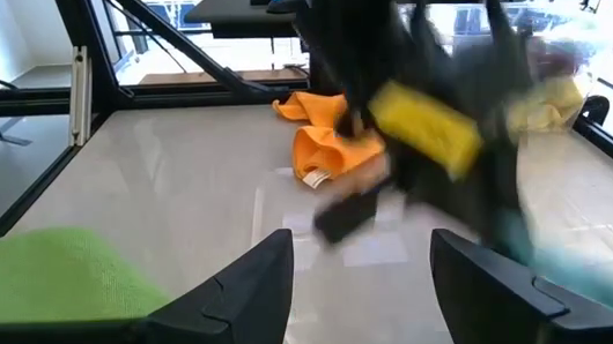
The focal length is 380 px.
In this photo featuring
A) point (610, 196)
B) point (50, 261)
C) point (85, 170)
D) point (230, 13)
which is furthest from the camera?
point (230, 13)

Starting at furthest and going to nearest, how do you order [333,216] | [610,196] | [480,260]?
[610,196], [333,216], [480,260]

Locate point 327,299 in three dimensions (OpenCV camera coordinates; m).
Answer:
(0.018, 0.106, 0.310)

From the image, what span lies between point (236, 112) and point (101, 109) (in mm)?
213

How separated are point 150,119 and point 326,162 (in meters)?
0.322

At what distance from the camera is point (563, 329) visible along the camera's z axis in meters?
0.052

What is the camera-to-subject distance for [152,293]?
29.1 centimetres

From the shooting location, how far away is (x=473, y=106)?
148mm

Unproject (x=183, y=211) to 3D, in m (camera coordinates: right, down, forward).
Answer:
(-0.131, 0.043, 0.411)

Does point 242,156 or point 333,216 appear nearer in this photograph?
point 333,216

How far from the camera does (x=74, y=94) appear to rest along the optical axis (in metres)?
0.562

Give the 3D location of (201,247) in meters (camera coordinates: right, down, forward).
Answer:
(-0.100, 0.073, 0.366)

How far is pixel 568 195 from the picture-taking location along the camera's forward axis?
0.413 m

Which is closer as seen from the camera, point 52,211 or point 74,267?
point 74,267

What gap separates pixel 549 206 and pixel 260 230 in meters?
0.316

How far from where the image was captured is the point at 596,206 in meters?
0.396

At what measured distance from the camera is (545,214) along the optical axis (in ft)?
1.270

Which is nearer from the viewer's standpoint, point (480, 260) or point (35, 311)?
point (480, 260)

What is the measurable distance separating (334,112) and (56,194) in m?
0.359

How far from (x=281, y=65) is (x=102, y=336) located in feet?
2.391

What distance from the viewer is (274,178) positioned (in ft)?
1.507

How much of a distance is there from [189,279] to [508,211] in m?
0.262

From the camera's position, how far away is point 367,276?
32.8 centimetres
